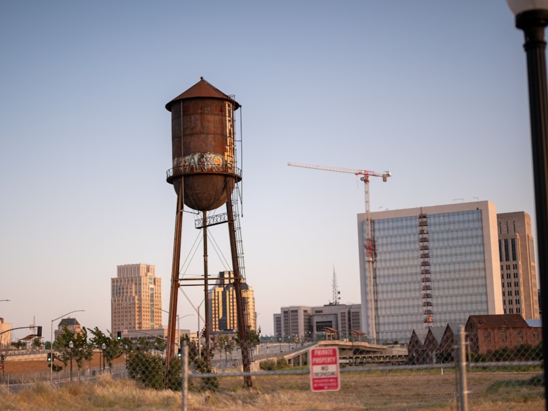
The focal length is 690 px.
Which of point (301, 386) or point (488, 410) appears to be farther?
point (301, 386)

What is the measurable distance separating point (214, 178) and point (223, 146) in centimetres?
212

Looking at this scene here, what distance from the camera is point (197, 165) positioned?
129 ft

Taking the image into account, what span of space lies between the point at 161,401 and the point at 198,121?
657 inches

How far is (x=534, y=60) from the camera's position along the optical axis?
722cm

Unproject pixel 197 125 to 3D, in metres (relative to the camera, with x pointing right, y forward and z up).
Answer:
(-4.46, 40.06, 4.66)

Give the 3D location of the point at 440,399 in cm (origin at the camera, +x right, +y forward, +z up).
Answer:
(791, 3300, -924)

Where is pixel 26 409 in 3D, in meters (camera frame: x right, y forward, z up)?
(-9.14, 25.11, -7.54)

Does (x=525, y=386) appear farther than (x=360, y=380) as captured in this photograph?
No

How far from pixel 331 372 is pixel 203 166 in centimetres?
2923

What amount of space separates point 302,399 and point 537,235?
26430mm

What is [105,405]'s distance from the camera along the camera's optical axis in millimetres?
28522

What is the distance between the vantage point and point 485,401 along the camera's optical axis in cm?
2842

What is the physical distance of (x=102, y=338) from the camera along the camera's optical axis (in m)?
78.0

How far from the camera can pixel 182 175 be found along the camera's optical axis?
39.5 meters

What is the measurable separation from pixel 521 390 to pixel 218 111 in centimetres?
2214

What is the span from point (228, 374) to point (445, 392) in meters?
29.3

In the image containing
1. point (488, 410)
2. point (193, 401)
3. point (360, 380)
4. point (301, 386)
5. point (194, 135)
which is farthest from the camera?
point (360, 380)

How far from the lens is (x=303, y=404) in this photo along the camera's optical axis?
2934cm

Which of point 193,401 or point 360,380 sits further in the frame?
point 360,380

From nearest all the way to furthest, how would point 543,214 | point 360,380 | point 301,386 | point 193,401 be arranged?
point 543,214 < point 193,401 < point 301,386 < point 360,380

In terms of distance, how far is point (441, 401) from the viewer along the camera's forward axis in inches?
1228

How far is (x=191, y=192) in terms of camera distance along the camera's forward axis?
1560 inches
